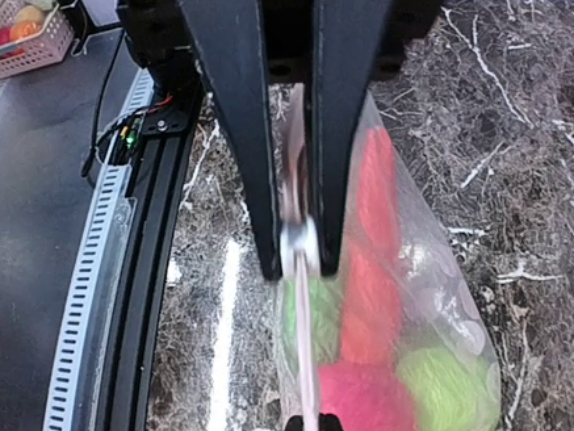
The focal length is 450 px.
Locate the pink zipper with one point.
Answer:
(302, 375)

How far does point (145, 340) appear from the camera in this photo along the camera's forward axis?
1.460 ft

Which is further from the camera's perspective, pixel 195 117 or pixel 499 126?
pixel 195 117

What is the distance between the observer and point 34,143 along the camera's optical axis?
0.64m

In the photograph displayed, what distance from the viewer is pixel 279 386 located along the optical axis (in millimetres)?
392

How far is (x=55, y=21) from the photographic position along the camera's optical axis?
2.324 ft

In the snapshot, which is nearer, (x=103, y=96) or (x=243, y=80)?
(x=243, y=80)

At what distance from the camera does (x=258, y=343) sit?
418 millimetres

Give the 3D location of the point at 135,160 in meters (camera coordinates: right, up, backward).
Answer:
(-0.199, 0.071, -0.568)

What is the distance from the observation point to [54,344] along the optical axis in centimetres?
45.4

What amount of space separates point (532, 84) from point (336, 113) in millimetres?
532

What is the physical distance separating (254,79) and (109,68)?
2.253 ft

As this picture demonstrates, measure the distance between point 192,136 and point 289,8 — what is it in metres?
0.47

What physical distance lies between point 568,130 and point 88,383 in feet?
2.04

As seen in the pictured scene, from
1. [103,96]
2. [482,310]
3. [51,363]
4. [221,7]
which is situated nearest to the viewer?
[221,7]

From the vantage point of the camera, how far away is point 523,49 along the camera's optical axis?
1.800 feet

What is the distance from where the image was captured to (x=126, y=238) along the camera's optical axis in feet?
1.66

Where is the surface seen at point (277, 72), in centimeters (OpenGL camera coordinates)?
(-0.4, 5.2, -15.8)
